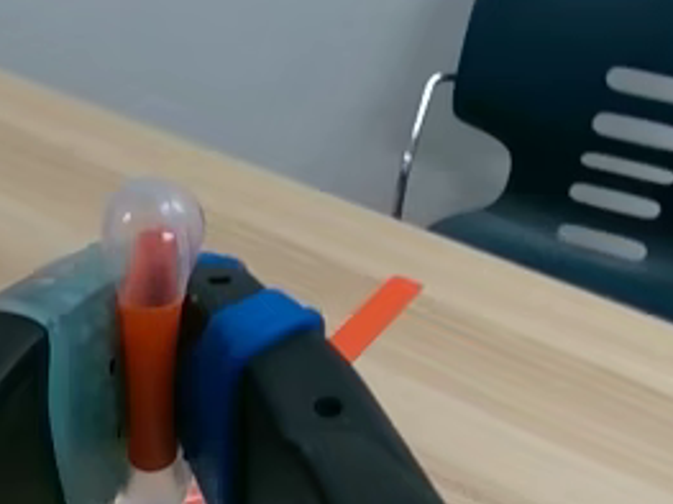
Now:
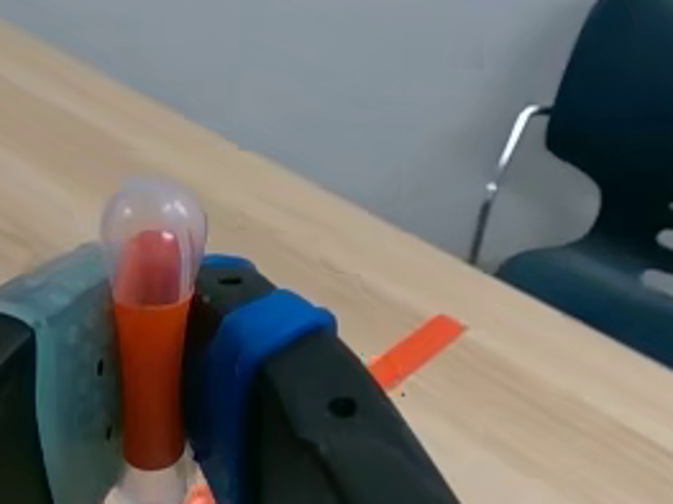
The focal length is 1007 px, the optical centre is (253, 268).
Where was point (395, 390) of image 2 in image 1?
[363, 357]
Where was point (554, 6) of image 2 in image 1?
out of view
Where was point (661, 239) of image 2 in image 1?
[573, 193]
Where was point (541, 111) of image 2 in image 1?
[445, 78]
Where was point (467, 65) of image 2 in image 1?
[367, 40]
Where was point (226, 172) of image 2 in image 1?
[154, 158]
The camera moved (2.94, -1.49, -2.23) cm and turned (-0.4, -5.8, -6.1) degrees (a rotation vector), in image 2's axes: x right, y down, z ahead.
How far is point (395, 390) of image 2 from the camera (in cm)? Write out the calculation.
In image 1: (363, 357)
Lens distortion: small
With the camera's turn undone = (363, 357) rotated by (0.4, 5.8, 6.1) degrees = (457, 368)
Shift in x = 457 - 395 = 62 px
Pixels from centre = 457 - 253 = 204 px
Depth = (focal length × move right - pixels from centre × move ahead) / shift = (1007 × 2.94 - 204 × (-2.23)) / 62 = (2960.58 - (-454.92)) / 62 = 3415.5 / 62 = 55.1 cm
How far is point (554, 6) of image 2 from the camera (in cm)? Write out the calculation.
In image 1: out of view, so can't triangulate
Depth by eye ≈ 113.9 cm
